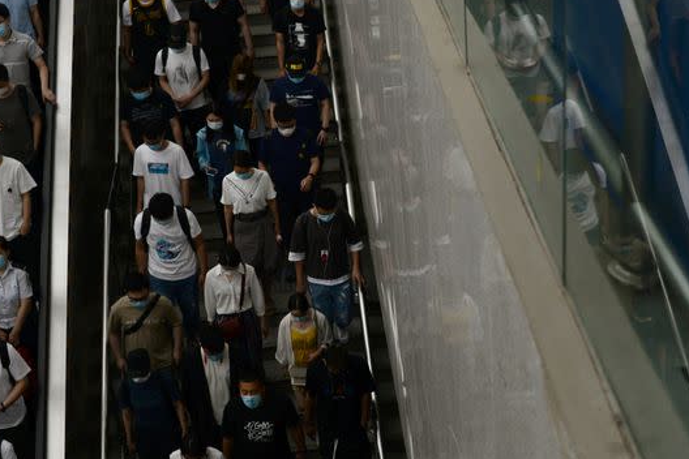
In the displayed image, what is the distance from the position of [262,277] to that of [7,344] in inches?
75.2

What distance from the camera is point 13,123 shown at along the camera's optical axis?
395 inches

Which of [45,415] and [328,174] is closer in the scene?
[45,415]

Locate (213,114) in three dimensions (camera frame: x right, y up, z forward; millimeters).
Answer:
(-963, 849, 10045)

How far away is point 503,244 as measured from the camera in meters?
3.37

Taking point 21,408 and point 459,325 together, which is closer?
point 459,325

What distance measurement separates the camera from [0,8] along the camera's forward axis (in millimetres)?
10083

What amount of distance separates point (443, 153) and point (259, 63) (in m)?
7.55

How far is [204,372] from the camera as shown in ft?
28.8

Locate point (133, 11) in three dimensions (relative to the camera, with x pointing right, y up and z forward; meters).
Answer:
(-1.69, 1.75, 10.96)

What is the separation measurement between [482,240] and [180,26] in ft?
23.3

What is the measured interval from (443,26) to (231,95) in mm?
6025

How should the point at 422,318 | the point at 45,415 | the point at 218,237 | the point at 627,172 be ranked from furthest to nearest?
1. the point at 218,237
2. the point at 45,415
3. the point at 422,318
4. the point at 627,172

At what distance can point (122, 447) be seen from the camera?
9.92 metres

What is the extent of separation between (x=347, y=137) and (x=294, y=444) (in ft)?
10.4

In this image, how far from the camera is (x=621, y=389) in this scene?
252 centimetres

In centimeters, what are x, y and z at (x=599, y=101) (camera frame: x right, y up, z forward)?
(49, 24, 259)

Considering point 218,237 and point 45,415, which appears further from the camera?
point 218,237

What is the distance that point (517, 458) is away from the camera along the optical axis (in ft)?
11.2

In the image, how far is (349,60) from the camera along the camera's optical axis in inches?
429

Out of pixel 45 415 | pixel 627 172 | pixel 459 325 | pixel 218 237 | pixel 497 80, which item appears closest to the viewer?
pixel 627 172

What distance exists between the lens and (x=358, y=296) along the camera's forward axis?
10.1 m

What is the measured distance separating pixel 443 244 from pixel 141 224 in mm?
4571
